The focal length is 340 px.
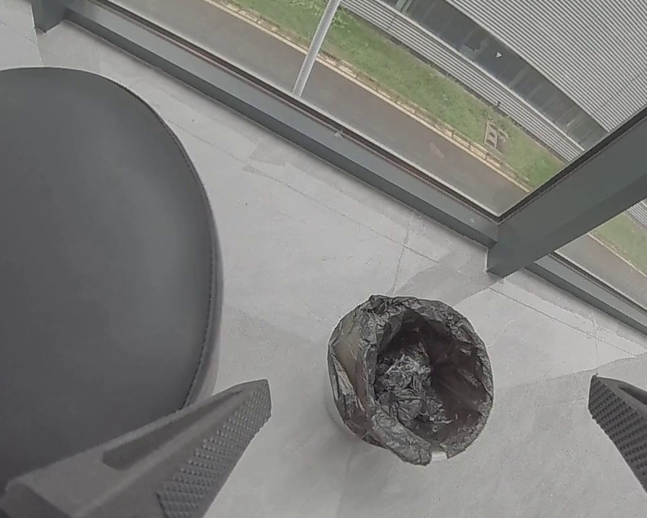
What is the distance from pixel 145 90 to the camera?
746 millimetres

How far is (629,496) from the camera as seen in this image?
25.51 inches

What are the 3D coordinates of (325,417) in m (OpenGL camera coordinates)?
(-0.007, -0.284, -0.598)

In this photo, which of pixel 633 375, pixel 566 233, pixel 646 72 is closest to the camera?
pixel 646 72

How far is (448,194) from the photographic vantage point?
2.782 ft

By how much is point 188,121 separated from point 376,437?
73.2cm

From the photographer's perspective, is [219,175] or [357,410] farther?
[219,175]

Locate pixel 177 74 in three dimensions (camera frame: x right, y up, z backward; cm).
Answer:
(-38.1, 43.2, -76.3)

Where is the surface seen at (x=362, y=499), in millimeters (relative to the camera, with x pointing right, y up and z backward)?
(44, -434, -552)

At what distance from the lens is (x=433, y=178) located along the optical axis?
2.779ft

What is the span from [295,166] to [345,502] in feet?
2.267

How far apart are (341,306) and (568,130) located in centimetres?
63.1

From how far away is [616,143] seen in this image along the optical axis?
51.1cm

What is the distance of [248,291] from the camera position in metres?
0.648

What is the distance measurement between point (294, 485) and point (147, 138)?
0.556 m

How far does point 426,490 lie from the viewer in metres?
0.581

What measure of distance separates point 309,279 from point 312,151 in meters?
0.320

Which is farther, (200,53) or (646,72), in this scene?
(200,53)

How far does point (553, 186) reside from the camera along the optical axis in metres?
0.685

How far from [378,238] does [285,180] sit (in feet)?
0.813

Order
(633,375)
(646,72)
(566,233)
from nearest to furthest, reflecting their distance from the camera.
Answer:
(646,72) → (566,233) → (633,375)

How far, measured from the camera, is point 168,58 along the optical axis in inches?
29.41

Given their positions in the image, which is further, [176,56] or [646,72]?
[176,56]
